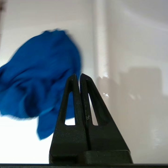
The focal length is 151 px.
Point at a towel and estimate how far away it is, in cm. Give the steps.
Location: (36, 79)
Endpoints: (17, 117), (58, 30)
Apparent span = sqrt((58 - 17)**2 + (117 - 30)**2) = 96 px
True span ~ 16.3 cm
Depth = focal length * true span / apparent span = 151 * 16.3 / 96 = 25.6 cm
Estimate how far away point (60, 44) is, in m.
0.25
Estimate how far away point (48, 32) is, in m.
0.28
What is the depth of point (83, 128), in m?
0.08
